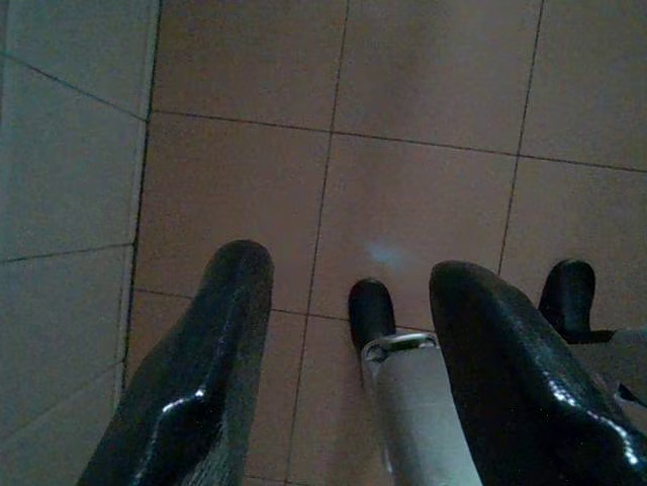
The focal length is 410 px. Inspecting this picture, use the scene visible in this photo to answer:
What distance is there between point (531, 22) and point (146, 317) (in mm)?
790

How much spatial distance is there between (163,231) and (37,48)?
33.0cm

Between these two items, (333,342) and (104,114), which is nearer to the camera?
(104,114)

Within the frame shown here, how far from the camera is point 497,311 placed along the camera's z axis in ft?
0.236

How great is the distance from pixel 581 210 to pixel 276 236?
490 millimetres

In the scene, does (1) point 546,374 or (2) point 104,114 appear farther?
(2) point 104,114

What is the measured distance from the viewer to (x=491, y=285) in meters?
0.079

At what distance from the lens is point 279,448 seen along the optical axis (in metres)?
0.709

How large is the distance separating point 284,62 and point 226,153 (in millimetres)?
170

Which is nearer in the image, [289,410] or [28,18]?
[28,18]

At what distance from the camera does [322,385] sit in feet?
2.267

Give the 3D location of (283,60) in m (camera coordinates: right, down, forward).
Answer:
(-0.068, -0.288, 0.640)

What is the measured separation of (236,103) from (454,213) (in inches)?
15.47

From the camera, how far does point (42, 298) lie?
19.67 inches

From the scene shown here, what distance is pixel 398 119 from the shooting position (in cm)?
64.3

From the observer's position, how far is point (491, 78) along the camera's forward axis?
24.79 inches

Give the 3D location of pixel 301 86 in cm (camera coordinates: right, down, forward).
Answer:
(-3.9, -24.7, 64.2)

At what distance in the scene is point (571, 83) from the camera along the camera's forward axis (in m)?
0.628

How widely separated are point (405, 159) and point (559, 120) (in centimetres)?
24.7

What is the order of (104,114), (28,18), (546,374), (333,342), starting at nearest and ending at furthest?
(546,374) < (28,18) < (104,114) < (333,342)

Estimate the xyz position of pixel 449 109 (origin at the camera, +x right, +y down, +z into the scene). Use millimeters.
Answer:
(193, -209, 638)

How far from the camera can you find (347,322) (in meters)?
0.678

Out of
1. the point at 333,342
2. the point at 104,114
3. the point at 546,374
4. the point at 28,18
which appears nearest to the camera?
the point at 546,374
